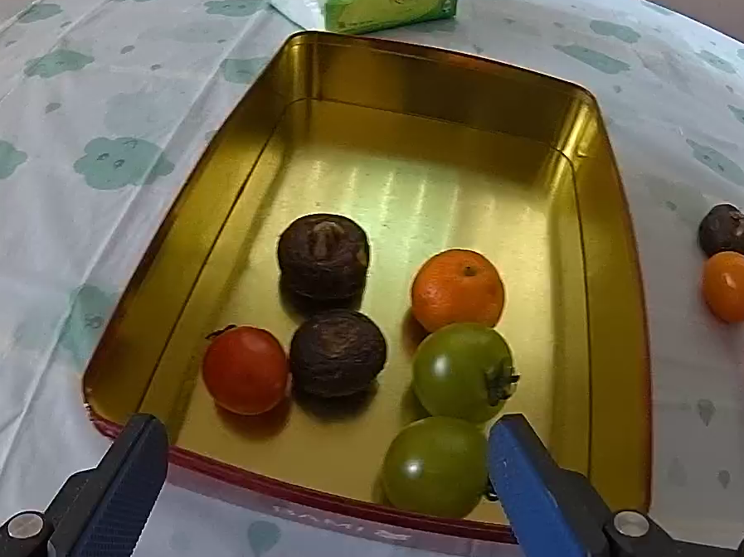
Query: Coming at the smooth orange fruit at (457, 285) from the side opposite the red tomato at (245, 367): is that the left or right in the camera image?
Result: Right.
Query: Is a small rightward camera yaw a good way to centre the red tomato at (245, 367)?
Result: No.
